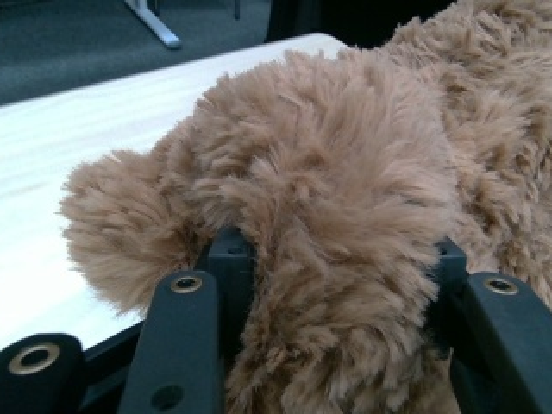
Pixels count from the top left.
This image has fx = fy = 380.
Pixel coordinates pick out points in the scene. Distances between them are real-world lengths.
Straight-line distance, point (54, 133) to point (35, 121)?
About 2.5 cm.
Find the distance between point (492, 180) and point (370, 345).
About 6.1 cm.
I need to know which of point (492, 180) and point (35, 121) is farther from the camera.
Point (35, 121).
How far from the camera would you say point (54, 133) is?
About 34.2 cm.
What is the direct line distance between point (104, 26) and point (66, 309)?
About 188.6 cm.
which of point (370, 345) and point (66, 309) does the camera see from farther away
Point (66, 309).
Please report the distance between the lens and point (104, 26).
About 175.5 cm.
Guess how far point (85, 294) is from the lens.
About 24.7 cm.
